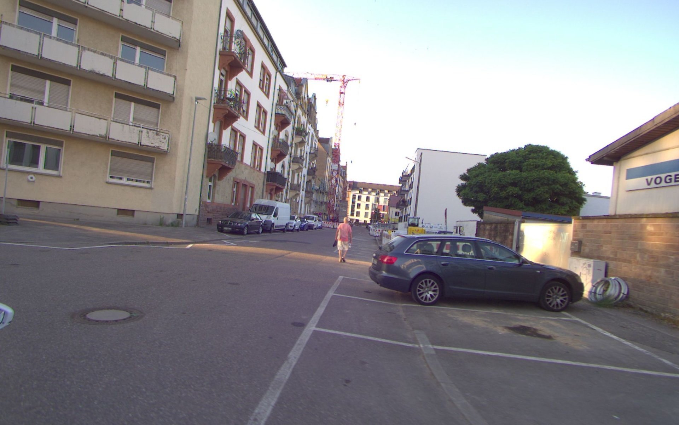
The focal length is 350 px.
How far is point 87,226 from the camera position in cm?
1431

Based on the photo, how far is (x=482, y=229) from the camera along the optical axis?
19016 millimetres

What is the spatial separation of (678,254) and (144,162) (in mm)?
21267

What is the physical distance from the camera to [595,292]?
30.1ft

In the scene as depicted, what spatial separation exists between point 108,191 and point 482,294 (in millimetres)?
18295

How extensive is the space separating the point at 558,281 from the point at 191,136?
19.8 meters

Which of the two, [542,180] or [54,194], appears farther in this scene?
[542,180]

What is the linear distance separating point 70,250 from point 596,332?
39.3 ft

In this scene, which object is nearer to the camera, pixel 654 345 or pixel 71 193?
pixel 654 345

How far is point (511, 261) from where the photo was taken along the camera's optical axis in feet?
25.7

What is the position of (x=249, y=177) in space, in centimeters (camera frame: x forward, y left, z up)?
(3099, 815, 376)

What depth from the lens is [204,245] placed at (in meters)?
13.7

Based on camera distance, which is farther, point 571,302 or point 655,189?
point 655,189

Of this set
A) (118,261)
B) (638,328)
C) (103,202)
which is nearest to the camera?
(638,328)

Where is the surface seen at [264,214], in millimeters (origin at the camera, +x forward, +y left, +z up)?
(26211, 5724, 564)

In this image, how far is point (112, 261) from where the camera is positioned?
313 inches

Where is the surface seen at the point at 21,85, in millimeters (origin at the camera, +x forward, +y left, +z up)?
(15507, 14219, 5817)

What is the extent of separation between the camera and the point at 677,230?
7441mm

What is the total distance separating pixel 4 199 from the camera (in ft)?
50.5

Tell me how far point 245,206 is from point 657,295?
27955 millimetres

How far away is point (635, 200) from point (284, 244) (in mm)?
13858

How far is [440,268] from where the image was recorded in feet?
23.6

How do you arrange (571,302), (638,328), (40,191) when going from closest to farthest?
(638,328)
(571,302)
(40,191)
